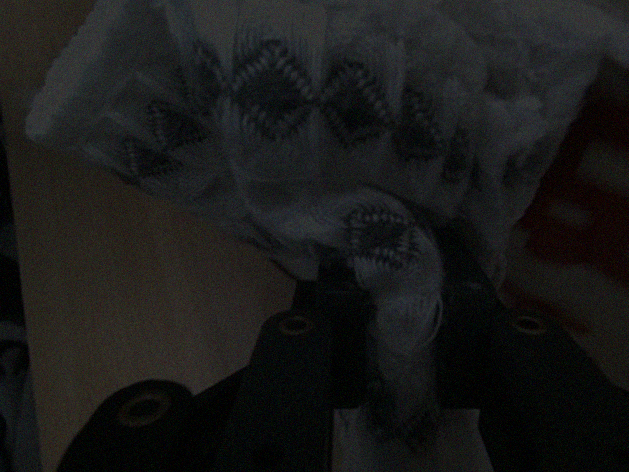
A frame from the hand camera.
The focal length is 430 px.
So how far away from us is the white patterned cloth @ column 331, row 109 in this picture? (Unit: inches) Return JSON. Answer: {"answer_in": 2.8}
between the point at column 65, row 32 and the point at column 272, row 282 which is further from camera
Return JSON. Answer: {"answer": "point at column 65, row 32"}
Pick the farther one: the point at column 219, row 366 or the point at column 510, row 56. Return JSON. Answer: {"answer": "point at column 219, row 366"}
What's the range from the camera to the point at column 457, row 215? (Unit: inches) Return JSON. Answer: {"answer_in": 3.5}
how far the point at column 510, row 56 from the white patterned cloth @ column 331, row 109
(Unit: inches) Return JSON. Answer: {"answer_in": 1.4}
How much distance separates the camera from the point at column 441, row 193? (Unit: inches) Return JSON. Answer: {"answer_in": 3.2}
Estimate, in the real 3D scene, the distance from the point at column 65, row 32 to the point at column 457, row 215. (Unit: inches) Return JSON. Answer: {"answer_in": 12.9}
